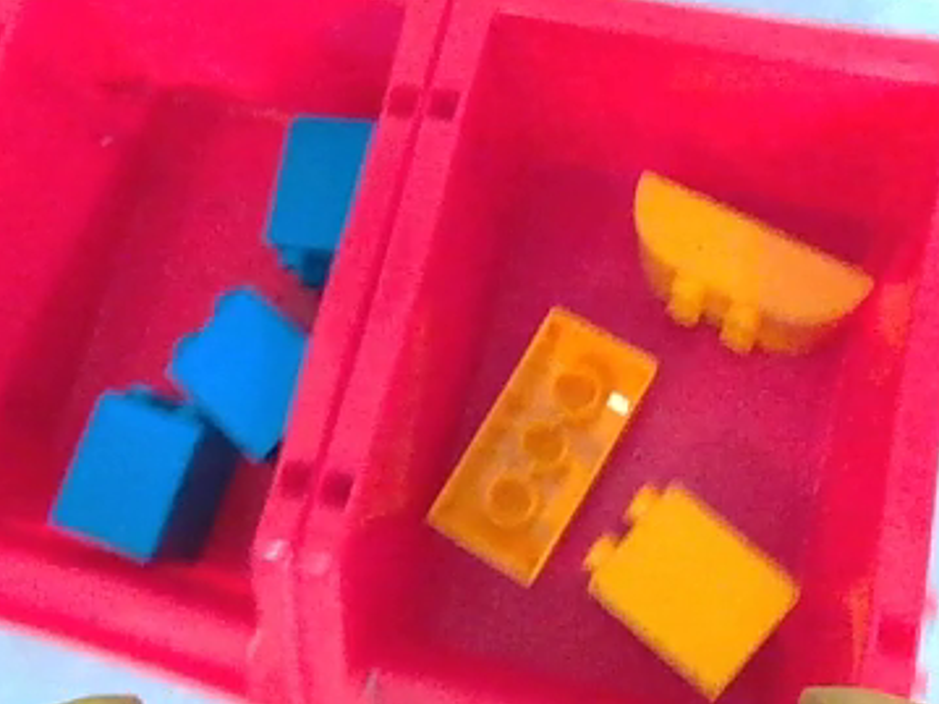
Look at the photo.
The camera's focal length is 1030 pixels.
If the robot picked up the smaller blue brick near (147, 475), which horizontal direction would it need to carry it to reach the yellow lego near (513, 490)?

right

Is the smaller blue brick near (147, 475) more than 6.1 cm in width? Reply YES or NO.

NO

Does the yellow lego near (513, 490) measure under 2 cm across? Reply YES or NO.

NO

